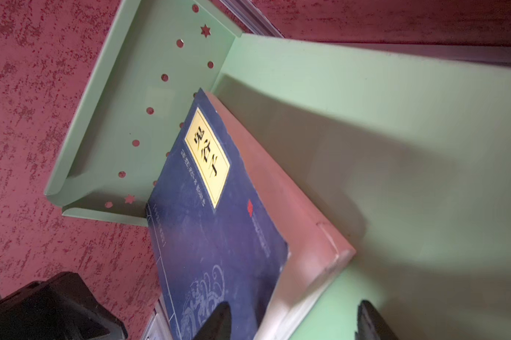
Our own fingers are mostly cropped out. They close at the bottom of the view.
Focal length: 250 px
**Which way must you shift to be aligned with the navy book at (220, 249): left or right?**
Left

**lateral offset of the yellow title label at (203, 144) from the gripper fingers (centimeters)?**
Left 6.8 cm

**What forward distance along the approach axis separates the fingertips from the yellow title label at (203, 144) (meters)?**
Approximately 0.120 m

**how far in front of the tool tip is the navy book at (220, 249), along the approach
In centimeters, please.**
Approximately 4.9 cm

